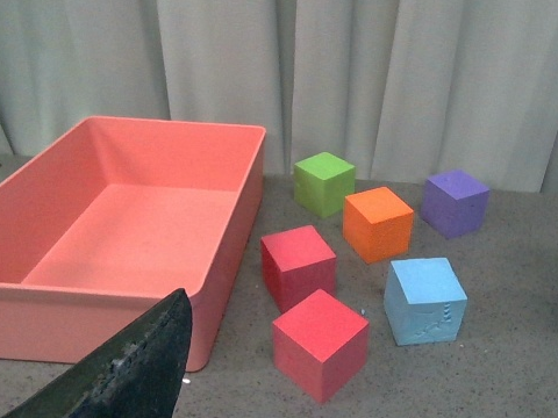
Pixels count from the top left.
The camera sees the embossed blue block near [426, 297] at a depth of 42 centimetres.
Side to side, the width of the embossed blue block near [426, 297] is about 8 centimetres.
